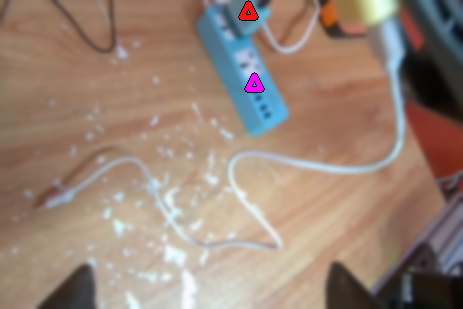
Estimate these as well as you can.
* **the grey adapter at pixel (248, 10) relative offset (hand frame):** 4.4 centimetres to the right, 4.9 centimetres up, 26.8 centimetres forward
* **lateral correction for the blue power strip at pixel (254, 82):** right
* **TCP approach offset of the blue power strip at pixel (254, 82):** 25.8 centimetres
